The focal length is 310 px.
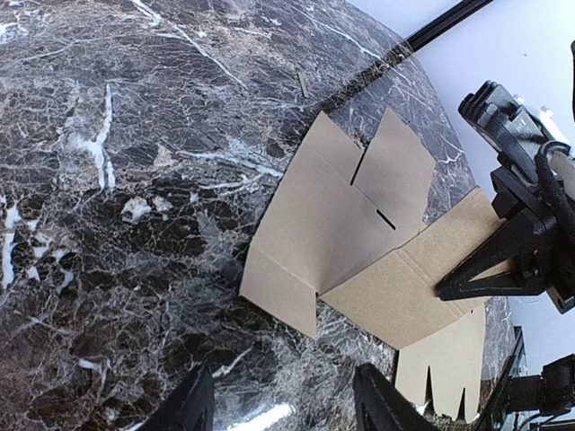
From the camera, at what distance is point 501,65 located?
1.656 feet

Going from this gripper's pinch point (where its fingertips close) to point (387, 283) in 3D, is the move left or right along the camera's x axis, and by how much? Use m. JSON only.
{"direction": "right", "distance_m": 0.066}

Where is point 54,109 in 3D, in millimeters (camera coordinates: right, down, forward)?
(-127, -60, 134)

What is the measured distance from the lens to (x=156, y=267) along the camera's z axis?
0.147 m

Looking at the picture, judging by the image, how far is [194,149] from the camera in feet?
0.599

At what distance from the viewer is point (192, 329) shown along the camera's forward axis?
148 millimetres

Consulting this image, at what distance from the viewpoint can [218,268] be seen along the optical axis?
16.8 centimetres

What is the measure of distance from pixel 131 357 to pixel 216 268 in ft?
0.220

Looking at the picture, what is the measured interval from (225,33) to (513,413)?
28.17 inches

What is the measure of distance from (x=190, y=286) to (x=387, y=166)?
9.67 inches

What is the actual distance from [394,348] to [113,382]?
20.9 centimetres

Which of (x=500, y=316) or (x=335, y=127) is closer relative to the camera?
(x=335, y=127)

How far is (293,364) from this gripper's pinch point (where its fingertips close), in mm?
91

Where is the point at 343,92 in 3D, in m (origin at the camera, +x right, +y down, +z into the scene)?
(0.070, -0.135, 0.314)

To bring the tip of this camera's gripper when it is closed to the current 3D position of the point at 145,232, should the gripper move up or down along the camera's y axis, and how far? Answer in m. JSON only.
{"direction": "up", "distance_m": 0.046}

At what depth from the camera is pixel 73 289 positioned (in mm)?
119

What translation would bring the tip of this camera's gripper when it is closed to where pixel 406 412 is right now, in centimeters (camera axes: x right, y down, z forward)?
(2.8, -0.7, -3.3)

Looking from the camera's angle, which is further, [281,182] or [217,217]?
[281,182]

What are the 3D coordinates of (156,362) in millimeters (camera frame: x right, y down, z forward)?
(-60, 71, 131)

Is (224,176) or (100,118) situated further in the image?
(224,176)

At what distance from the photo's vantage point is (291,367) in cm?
17.3

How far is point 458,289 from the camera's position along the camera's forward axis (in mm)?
174

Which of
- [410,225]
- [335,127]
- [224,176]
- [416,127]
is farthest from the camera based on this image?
[416,127]

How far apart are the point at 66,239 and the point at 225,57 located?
0.182m

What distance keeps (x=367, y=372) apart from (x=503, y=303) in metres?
0.552

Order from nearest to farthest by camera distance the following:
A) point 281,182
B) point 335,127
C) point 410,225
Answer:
point 281,182 → point 335,127 → point 410,225

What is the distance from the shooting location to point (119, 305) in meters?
0.130
